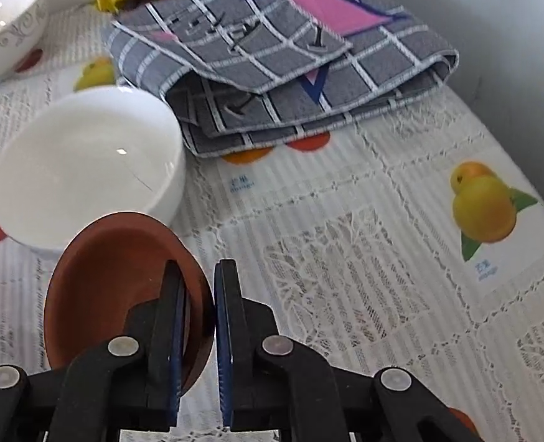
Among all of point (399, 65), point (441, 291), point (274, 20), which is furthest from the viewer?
point (274, 20)

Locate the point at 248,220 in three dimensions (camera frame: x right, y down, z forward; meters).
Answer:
(-0.015, -0.001, 0.241)

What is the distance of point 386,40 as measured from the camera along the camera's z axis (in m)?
0.28

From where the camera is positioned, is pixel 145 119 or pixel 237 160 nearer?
pixel 145 119

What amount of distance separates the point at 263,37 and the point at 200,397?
0.28m

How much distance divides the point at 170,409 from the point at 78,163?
0.21 m

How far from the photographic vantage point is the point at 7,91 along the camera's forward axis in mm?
318

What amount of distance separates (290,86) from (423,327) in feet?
0.62

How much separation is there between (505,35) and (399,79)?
211 mm

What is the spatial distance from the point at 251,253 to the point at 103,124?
5.14 inches

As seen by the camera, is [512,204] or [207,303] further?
[512,204]

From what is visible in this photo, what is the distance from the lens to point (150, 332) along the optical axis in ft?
0.29

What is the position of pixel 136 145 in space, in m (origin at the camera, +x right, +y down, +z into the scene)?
(-0.087, -0.048, 0.235)

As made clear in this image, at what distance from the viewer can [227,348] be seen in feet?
0.28

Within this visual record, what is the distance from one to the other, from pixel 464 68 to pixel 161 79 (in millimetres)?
394

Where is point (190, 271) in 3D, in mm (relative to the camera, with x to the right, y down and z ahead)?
(-23, 15, 110)

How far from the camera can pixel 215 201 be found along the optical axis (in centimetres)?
24.9

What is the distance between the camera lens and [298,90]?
0.28 meters

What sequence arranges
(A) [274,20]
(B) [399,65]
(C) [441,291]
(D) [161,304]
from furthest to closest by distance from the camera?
(A) [274,20] → (B) [399,65] → (C) [441,291] → (D) [161,304]

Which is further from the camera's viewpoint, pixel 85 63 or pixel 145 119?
pixel 85 63

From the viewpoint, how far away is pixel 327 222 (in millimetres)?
238

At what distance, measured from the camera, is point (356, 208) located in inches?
9.54

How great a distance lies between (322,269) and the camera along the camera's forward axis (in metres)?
0.22
